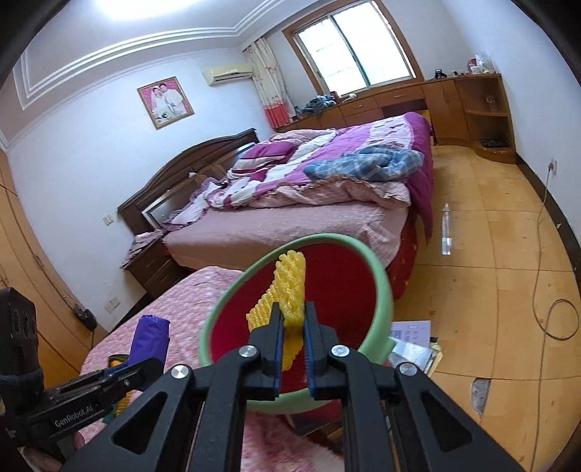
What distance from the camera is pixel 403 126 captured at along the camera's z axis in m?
1.084

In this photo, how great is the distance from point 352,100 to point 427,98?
986 millimetres

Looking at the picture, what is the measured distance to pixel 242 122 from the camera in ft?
9.045

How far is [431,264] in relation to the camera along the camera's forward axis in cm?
88.4

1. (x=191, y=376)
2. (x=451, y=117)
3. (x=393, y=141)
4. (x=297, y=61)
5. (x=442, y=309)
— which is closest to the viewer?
(x=191, y=376)

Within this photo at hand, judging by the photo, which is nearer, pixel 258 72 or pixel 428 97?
pixel 428 97

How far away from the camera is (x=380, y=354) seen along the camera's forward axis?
174 millimetres

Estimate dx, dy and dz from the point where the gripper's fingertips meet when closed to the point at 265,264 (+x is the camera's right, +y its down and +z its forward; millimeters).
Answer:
(-42, -17, 228)

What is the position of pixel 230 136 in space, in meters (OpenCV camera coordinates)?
(-0.804, -1.529, 2.580)

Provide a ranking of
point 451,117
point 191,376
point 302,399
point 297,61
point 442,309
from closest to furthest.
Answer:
point 191,376 < point 302,399 < point 442,309 < point 451,117 < point 297,61

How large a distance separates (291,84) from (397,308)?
11.822ft

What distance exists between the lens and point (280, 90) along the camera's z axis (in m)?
2.861

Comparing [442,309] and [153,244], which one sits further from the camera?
[153,244]

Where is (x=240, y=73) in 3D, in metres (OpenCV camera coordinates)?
(-0.756, -2.672, 2.483)

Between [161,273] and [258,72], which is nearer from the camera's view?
[161,273]

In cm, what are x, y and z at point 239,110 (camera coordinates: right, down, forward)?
(-74.6, -205.6, 269.3)

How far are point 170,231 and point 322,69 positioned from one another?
318.9 centimetres

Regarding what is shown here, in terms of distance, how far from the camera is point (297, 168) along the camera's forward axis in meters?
1.274

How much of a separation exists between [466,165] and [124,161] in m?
3.288

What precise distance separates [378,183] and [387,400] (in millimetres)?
600

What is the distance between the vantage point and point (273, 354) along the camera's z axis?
80 millimetres

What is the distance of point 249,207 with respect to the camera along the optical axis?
1.204 metres

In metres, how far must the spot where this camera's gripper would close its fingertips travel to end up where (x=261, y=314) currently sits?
0.022

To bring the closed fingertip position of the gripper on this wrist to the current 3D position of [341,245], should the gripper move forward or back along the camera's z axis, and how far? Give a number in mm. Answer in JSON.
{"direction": "forward", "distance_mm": 164}

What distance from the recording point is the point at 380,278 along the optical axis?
21.6 cm

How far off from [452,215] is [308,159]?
0.955 metres

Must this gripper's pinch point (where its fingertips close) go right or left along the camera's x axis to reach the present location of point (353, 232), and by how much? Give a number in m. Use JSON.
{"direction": "right", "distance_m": 0.164}
